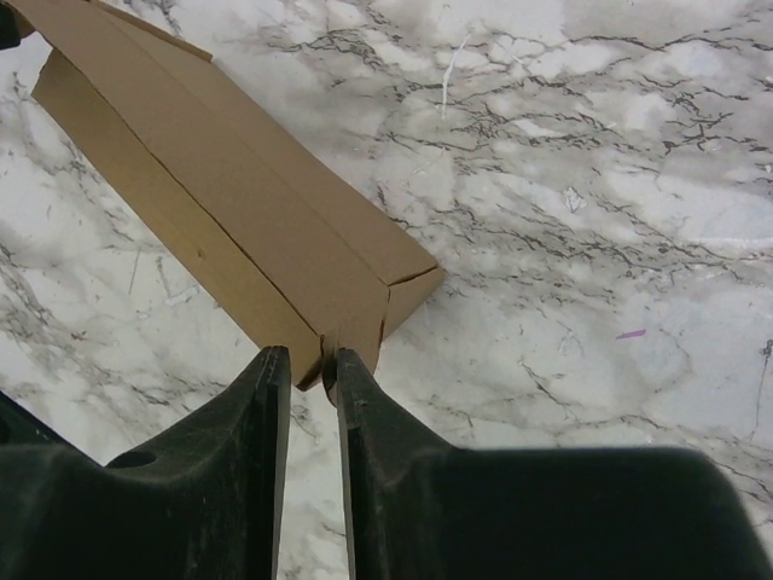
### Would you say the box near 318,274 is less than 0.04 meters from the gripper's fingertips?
Yes

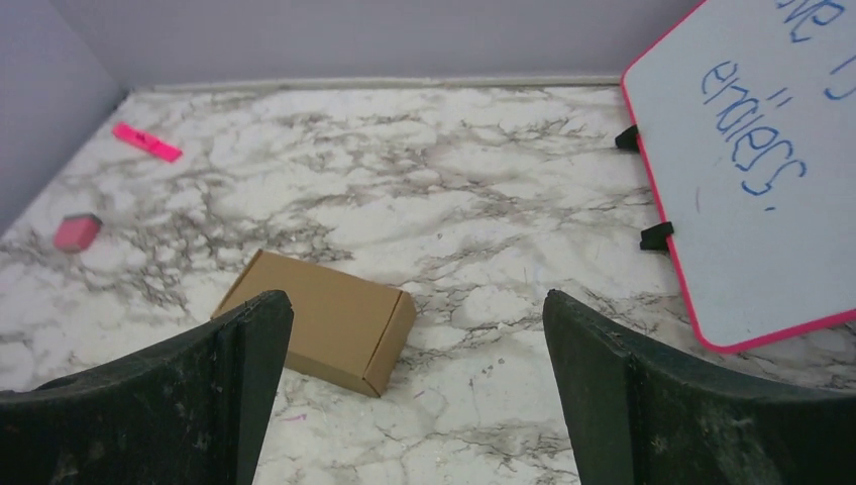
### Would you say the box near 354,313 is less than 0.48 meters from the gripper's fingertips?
Yes

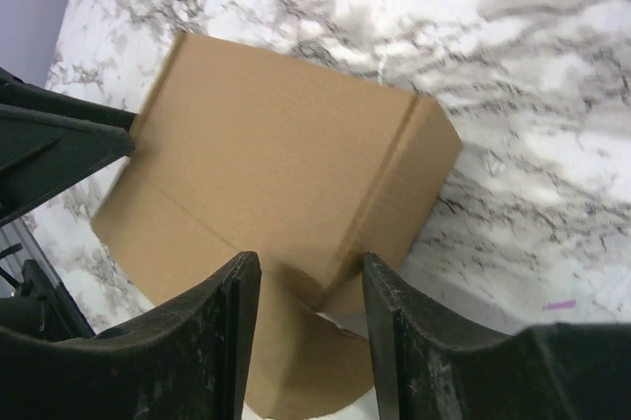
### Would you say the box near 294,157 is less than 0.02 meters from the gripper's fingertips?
No

